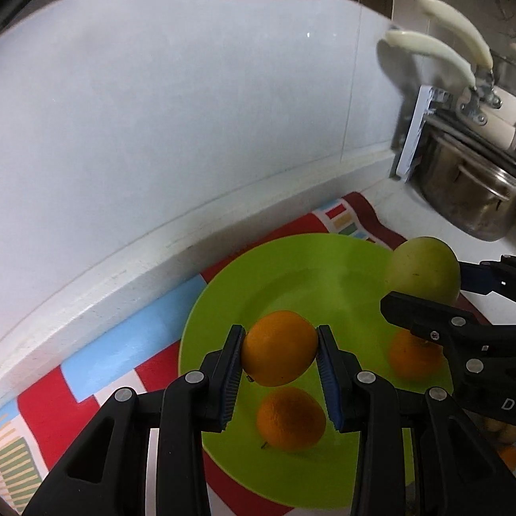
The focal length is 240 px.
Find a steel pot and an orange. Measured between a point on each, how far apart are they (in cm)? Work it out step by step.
Steel pot: pixel (473, 192), depth ≈ 23.2 cm
Orange: pixel (279, 348), depth ≈ 9.6 cm
Gap in the image plane ≈ 28.4 cm
Depth gap = 23.2 - 9.6 = 13.6 cm
Straight-line distance = √(gap in the image plane² + depth gap²) = √(28.4² + 13.6²) = 31.5 cm
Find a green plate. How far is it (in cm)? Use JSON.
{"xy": [323, 276], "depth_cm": 20.7}
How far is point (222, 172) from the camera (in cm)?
17.7
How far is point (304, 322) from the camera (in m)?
0.107
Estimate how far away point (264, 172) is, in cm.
20.6
